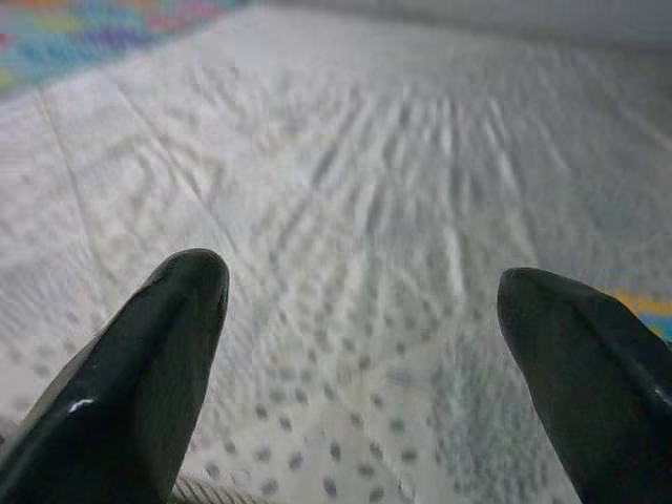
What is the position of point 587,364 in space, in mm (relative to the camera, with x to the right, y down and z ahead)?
(40, 18, 69)

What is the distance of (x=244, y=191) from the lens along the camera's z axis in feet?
1.322

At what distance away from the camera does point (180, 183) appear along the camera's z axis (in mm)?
408

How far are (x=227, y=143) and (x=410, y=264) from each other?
272 mm

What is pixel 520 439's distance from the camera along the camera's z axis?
0.742ft

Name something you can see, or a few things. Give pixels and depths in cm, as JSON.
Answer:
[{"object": "colourful patterned cloth", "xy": [95, 26], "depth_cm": 87.3}, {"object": "mattress", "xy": [357, 210], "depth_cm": 39.1}]

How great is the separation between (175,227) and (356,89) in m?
0.431

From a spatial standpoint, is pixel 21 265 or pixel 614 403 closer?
pixel 614 403

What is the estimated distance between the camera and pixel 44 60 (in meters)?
0.682

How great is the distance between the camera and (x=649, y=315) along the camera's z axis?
31.0 cm

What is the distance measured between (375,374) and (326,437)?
1.91 inches

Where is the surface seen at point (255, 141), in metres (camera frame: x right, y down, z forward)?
(-0.097, -0.130, 0.496)

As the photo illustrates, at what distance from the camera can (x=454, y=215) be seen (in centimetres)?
39.8

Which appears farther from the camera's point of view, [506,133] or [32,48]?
[32,48]

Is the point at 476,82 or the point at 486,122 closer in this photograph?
the point at 486,122

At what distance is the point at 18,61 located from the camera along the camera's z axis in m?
0.662

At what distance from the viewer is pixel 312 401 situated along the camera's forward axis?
235 mm

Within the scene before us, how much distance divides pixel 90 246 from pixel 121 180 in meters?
0.105
